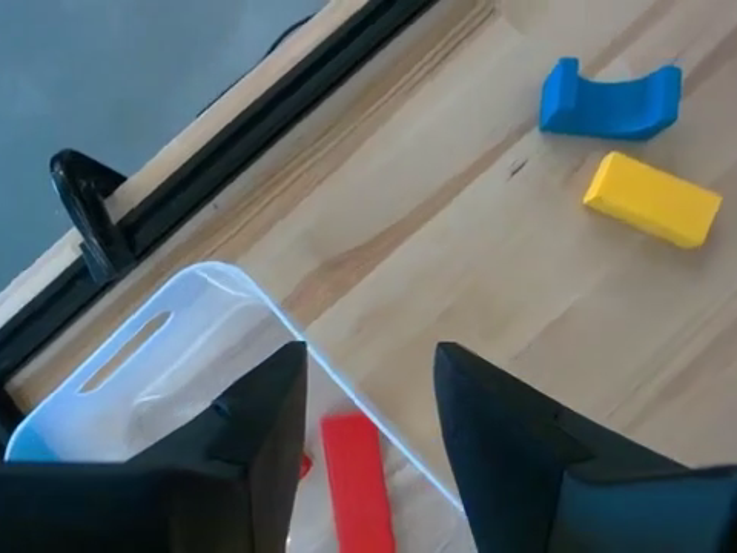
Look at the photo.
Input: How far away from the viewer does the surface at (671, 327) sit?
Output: 28.3 cm
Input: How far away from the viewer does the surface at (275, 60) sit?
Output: 29.2 cm
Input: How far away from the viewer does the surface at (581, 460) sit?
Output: 6.3 cm
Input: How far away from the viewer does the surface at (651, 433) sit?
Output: 27.7 cm
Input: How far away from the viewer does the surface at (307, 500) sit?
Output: 27.4 cm
